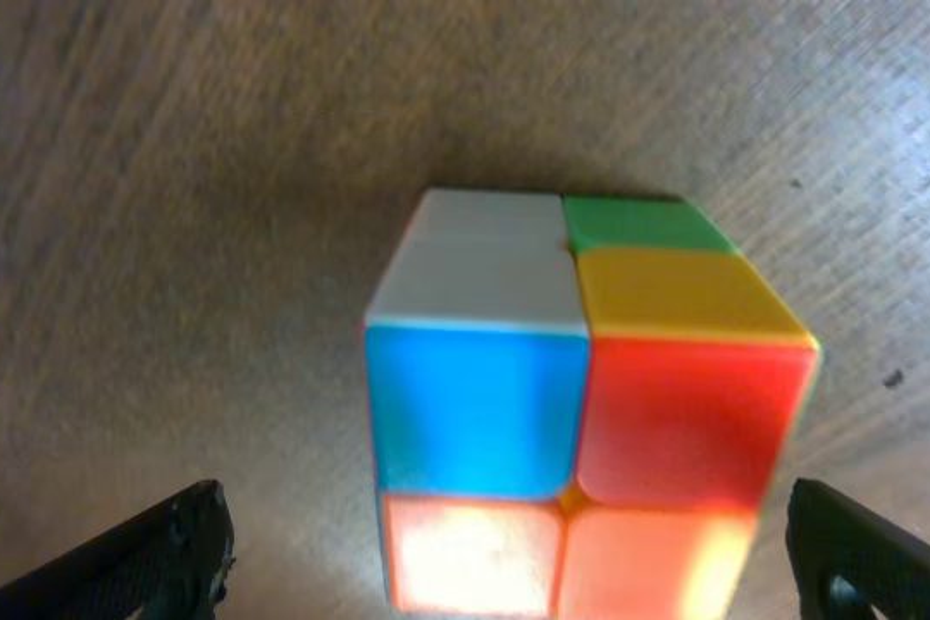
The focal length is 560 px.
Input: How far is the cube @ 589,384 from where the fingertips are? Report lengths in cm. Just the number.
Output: 4.4
